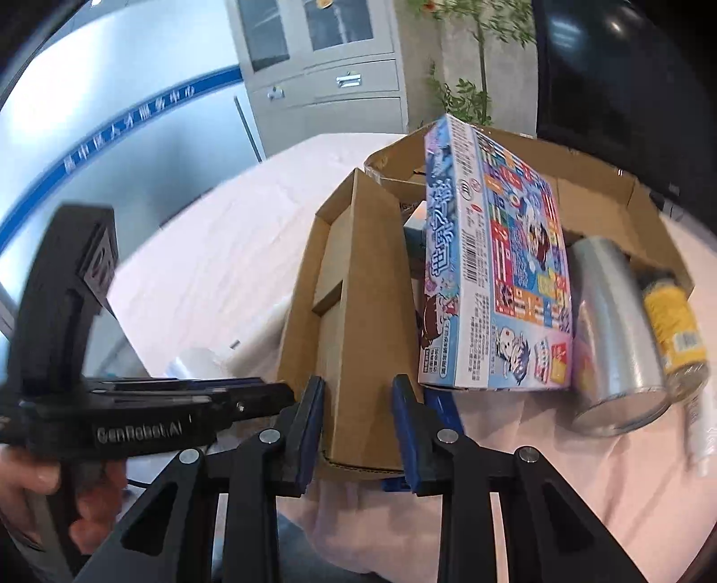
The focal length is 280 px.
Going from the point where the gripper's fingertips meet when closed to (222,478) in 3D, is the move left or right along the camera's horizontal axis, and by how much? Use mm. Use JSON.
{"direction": "left", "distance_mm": 40}

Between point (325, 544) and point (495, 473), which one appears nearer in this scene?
point (495, 473)

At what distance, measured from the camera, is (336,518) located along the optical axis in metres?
0.162

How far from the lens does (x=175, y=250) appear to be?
44.2cm

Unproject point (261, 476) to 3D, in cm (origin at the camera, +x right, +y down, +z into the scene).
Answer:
(-2.6, 4.5, 6.1)

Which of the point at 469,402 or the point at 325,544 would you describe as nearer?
the point at 325,544

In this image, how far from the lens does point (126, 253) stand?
3.793ft

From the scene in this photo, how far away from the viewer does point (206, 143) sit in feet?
3.819

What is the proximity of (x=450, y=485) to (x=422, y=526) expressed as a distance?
0.139 meters

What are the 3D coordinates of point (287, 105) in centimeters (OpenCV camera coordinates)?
(-33.0, -96.3, 101.6)

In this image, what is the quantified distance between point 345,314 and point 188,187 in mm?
1670

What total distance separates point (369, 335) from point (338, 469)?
0.226 feet

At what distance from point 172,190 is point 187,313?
1.404 metres

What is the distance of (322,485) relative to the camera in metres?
0.181

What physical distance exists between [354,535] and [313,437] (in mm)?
136

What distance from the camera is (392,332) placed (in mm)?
153

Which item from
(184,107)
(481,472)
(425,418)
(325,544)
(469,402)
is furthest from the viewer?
(184,107)

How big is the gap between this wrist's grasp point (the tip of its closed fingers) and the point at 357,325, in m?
0.030

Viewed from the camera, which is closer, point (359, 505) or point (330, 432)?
point (330, 432)

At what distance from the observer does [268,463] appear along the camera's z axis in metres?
0.069

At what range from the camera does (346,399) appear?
11.8cm

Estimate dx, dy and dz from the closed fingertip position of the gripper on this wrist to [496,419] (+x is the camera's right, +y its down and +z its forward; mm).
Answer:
(109, 51, 57)

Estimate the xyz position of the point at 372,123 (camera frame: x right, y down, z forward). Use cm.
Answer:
(6.0, -71.9, 89.3)

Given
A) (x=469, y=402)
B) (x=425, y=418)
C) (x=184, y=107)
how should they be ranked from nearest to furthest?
(x=425, y=418), (x=469, y=402), (x=184, y=107)

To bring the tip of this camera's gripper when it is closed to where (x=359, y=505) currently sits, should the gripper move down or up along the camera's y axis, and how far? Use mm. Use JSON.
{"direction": "down", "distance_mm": 108}

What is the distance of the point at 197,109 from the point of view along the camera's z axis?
97.5 cm

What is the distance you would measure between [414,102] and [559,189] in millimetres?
656
